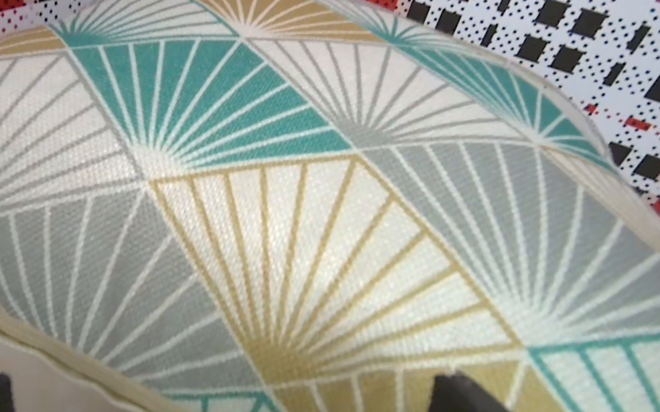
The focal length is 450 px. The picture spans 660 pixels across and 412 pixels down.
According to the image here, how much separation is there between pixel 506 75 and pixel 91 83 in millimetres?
199

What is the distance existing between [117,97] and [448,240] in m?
0.13

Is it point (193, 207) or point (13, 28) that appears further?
point (13, 28)

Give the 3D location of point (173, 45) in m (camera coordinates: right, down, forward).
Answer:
(-0.067, -0.065, 0.180)

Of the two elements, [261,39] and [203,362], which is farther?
[261,39]

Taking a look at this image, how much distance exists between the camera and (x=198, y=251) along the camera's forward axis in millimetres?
145

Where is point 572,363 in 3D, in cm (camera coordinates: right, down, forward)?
(6.4, 4.0, 15.3)

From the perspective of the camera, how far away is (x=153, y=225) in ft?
0.48

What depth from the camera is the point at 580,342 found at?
0.16m

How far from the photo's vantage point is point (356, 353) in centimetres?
14.7

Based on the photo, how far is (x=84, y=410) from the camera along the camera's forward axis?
0.22 m

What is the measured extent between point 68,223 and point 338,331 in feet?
0.31

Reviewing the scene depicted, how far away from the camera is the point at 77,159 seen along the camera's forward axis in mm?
146

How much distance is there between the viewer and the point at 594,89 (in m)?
0.49

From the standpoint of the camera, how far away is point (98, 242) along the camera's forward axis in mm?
143

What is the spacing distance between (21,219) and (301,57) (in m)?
0.13

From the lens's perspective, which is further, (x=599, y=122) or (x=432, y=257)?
(x=599, y=122)

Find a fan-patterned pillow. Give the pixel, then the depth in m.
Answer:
(264,200), 0.154 m
